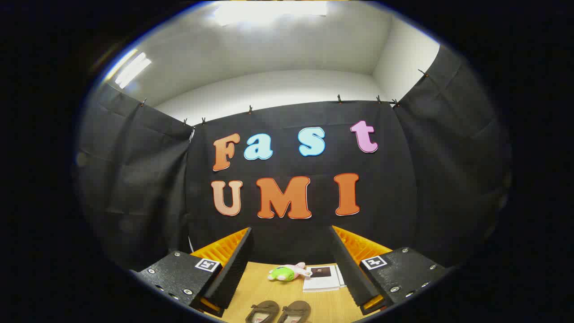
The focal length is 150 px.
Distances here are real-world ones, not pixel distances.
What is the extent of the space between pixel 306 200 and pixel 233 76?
2.667 metres

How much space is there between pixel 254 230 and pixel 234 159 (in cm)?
62.2

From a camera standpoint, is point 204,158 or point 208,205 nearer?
point 208,205

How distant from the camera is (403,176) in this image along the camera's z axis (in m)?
0.776

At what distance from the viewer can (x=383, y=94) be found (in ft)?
5.690

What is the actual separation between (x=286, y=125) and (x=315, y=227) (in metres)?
0.841

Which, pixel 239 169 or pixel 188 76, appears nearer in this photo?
pixel 239 169

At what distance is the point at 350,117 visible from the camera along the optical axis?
0.985 meters

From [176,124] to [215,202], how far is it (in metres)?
0.998

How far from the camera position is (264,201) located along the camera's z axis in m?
0.927

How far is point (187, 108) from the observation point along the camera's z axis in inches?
77.09

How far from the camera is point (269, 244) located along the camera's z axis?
2.738 feet

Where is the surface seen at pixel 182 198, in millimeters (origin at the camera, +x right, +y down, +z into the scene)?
(-924, 303, 979)

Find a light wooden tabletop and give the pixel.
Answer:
(251, 287)

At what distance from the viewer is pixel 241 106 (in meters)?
1.813

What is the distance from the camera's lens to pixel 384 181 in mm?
802

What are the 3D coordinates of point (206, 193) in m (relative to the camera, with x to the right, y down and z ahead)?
(-0.691, 0.244, 1.042)

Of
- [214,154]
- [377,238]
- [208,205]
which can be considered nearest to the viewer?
[377,238]
